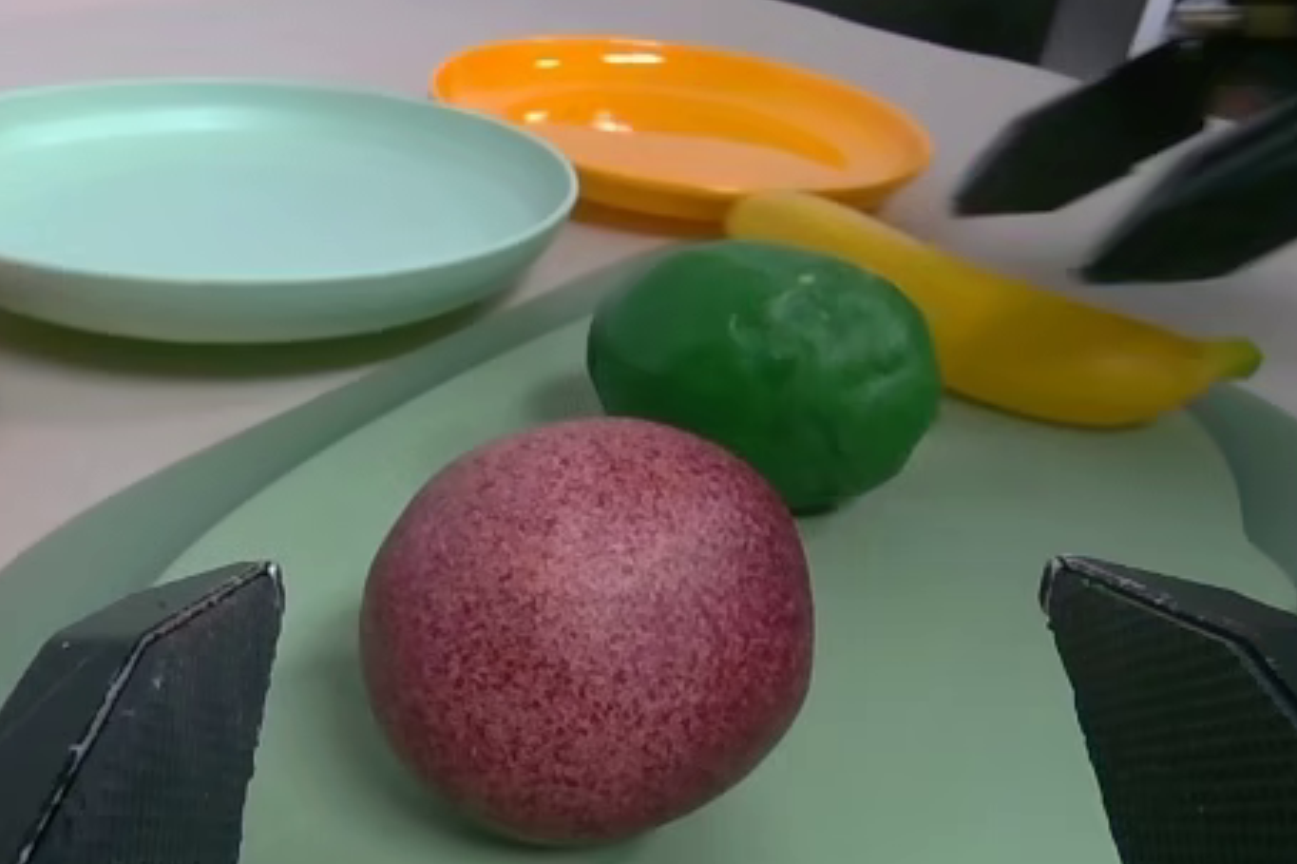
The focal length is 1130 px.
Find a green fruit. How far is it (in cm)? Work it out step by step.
Location: (771, 352)
Edges: (628, 284), (920, 439)
Apparent size = √((920 - 628)² + (439 - 284)²) = 331 px
Actual size ≈ 6.8 cm
Distance from the camera = focal length × actual size / apparent size = 1130 × 6.8 / 331 = 23.2 cm
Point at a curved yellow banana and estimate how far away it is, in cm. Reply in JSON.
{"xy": [1041, 355], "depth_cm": 27.9}
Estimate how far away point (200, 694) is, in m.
0.083
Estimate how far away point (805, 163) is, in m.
0.458
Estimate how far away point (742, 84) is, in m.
0.502
